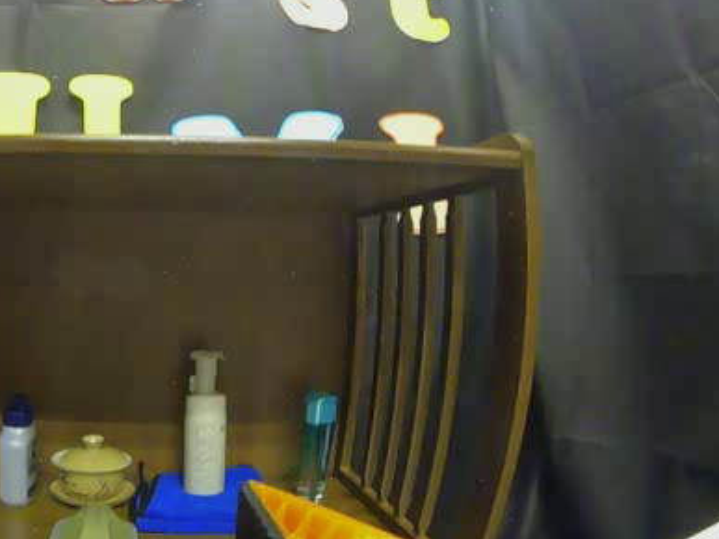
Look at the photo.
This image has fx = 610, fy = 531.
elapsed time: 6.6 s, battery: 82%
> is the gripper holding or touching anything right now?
nothing that i can see
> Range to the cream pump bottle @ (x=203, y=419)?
59.4cm or so.
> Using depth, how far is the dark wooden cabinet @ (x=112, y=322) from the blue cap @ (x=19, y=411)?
Estimated: 17.2cm.
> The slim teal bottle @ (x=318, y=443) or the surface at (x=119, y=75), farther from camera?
The surface at (x=119, y=75), I'd say.
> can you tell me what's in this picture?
a dark wooden shelf unit with a few bottles, a lidded cup and a blue cloth on it, in front of black sheeting with colourful cut-out shapes, plus an orange ridged piece poking in at the bottom.
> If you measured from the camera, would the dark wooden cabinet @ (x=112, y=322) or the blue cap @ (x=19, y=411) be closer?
The blue cap.
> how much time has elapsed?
6.6 s have elapsed.
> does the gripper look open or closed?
can't tell, only one orange ridged part is clearly in view
